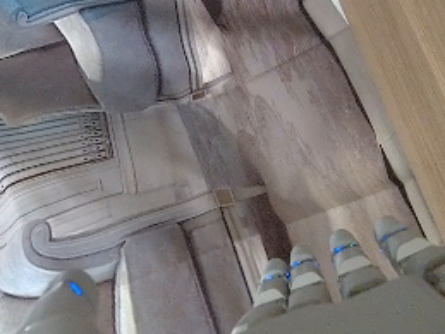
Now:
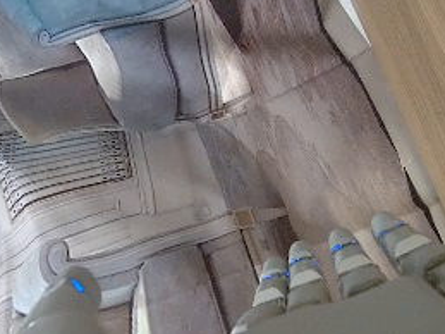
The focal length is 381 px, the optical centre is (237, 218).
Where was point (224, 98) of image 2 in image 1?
[204, 79]
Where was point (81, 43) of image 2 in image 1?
[60, 24]
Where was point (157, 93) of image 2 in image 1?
[137, 74]
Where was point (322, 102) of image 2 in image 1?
[301, 81]
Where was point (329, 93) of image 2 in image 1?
[308, 73]
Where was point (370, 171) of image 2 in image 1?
[347, 149]
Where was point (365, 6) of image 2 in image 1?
out of view
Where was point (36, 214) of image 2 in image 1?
[18, 195]
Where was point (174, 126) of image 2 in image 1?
[155, 107]
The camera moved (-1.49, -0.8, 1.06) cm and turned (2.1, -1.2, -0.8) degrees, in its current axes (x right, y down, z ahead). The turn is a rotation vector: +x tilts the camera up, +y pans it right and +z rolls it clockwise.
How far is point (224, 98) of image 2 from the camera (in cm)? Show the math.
In image 1: (204, 79)
Lens distortion: small, but non-square pixels can throw off triangulation
Estimated depth ≈ 58.7 cm
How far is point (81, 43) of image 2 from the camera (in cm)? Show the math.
In image 1: (60, 24)
Lens distortion: small, but non-square pixels can throw off triangulation
Estimated depth ≈ 61.1 cm
